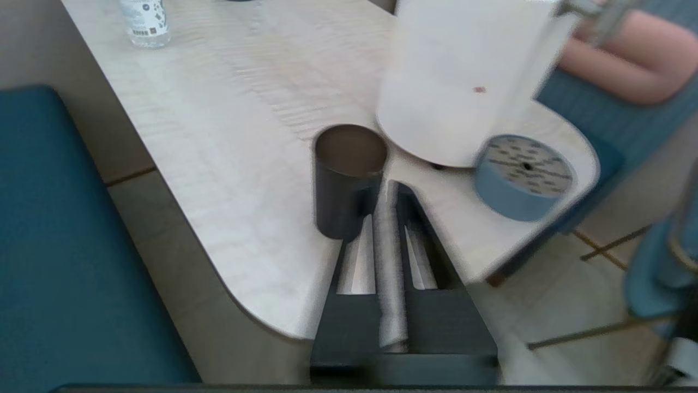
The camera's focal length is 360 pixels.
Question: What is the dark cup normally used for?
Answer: It is normally used for holding a drink.

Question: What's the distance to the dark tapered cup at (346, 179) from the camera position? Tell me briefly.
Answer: Roughly 337mm from the viewpoint.

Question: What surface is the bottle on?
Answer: A pale tabletop.

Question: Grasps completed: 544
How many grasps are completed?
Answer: 544 grasps are completed.

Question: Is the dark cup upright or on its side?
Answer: The dark cup is upright.

